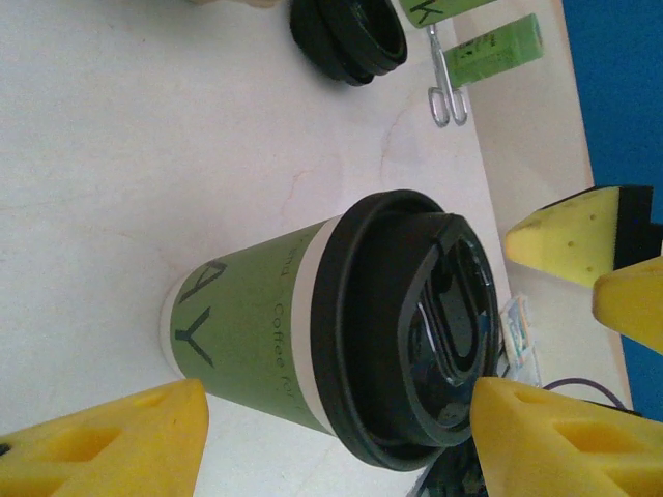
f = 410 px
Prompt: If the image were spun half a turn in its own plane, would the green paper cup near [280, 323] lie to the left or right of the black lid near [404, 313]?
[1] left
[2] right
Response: 2

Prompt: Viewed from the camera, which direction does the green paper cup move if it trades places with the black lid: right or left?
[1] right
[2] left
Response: 1

